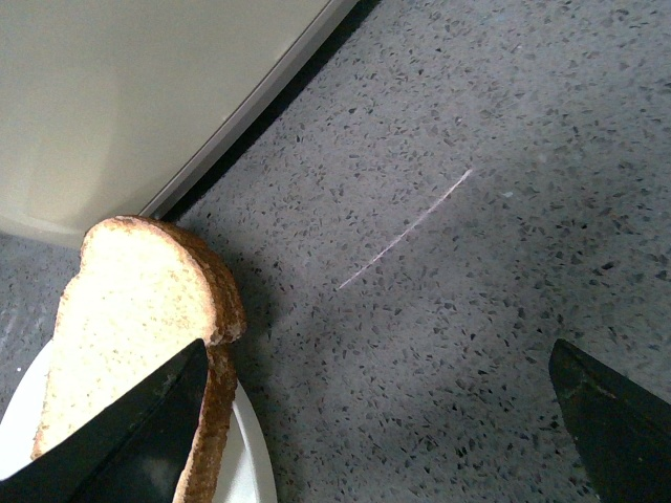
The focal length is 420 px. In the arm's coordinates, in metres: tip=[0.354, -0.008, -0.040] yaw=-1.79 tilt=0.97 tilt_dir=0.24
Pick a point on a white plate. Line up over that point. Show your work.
White plate: pixel (245, 476)
Going straight down, the gripper lands at: (432, 360)
Error right in the picture ≈ -0.069 m
Error up in the picture ≈ -0.040 m
Picture right, in the arm's axes = (cos(yaw), sin(yaw)) = (cos(-1.79), sin(-1.79)) = (-0.217, -0.976)
Picture up, in the arm's axes = (-sin(yaw), cos(yaw)) = (0.976, -0.217)
Move = error right * picture right + error up * picture up = -0.069 * (-0.217, -0.976) + (-0.040) * (0.976, -0.217) = (-0.024, 0.076) m
Goal = tip + move = (0.354, -0.008) + (-0.024, 0.076) = (0.330, 0.068) m
Length of the move = sqrt((-0.024)^2 + 0.076^2) = 0.080 m
Lined up to begin with (within 0.02 m)? 0.080 >= 0.02, so no
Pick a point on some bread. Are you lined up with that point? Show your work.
Bread: pixel (150, 292)
Going straight down, the gripper lands at: (432, 360)
Error right in the picture ≈ -0.094 m
Error up in the picture ≈ 0.024 m
Picture right, in the arm's axes = (cos(yaw), sin(yaw)) = (cos(-1.79), sin(-1.79)) = (-0.217, -0.976)
Picture up, in the arm's axes = (-sin(yaw), cos(yaw)) = (0.976, -0.217)
Move = error right * picture right + error up * picture up = -0.094 * (-0.217, -0.976) + 0.024 * (0.976, -0.217) = (0.044, 0.087) m
Goal = tip + move = (0.354, -0.008) + (0.044, 0.087) = (0.398, 0.079) m
Length of the move = sqrt(0.044^2 + 0.087^2) = 0.097 m
Lined up (within 0.02 m)? 0.097 >= 0.02, so no
